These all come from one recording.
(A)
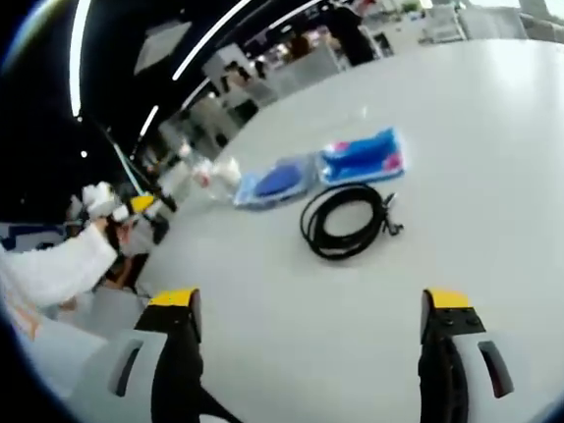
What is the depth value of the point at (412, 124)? 0.292 m
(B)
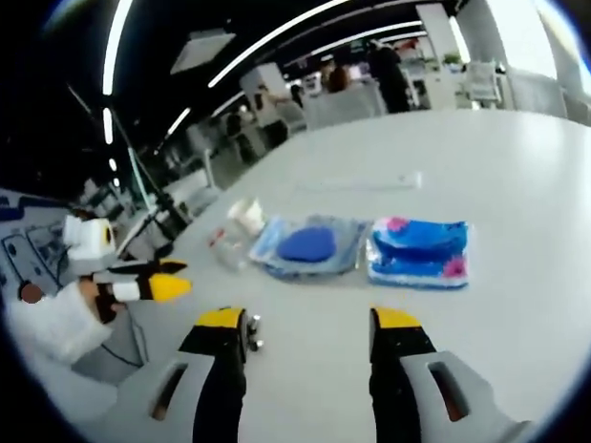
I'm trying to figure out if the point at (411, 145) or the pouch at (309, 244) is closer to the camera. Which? The pouch at (309, 244)
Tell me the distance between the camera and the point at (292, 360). 0.194 m
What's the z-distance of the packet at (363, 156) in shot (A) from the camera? 0.289 m
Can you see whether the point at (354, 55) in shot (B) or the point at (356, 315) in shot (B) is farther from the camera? The point at (354, 55) in shot (B)
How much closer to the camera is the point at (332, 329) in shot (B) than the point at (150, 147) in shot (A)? 3.793 m
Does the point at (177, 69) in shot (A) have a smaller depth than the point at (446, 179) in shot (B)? No
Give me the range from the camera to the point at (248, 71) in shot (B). 3.190 m
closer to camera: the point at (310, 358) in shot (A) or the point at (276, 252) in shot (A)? The point at (310, 358) in shot (A)
